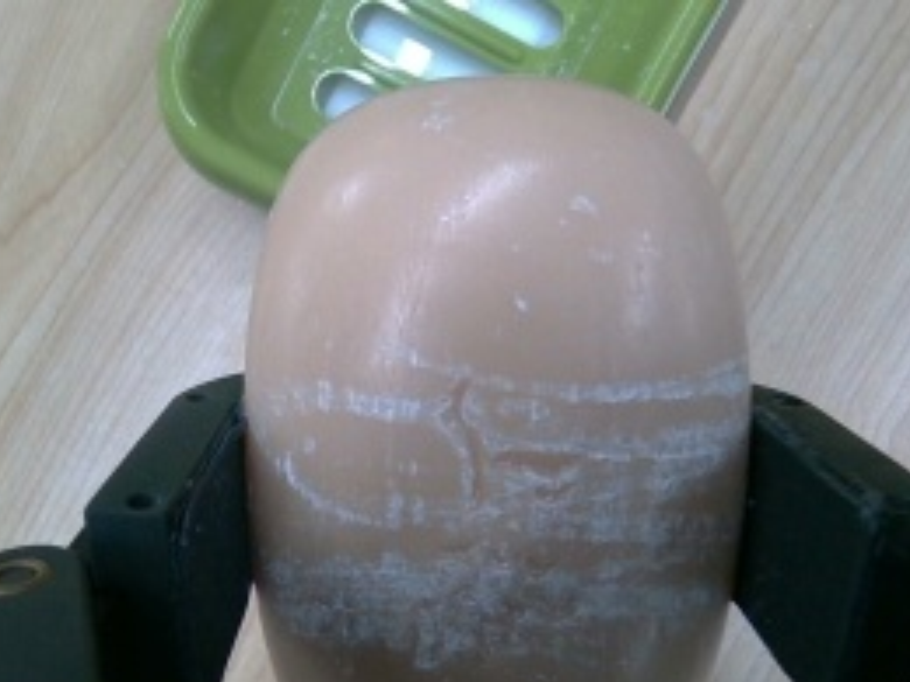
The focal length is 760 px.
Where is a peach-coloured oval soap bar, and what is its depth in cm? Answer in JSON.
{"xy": [502, 389], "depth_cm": 6.6}
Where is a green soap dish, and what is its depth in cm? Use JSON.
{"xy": [267, 61], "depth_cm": 16.5}
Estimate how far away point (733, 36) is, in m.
0.173
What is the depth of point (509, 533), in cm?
6.9
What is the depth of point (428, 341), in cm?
6.6
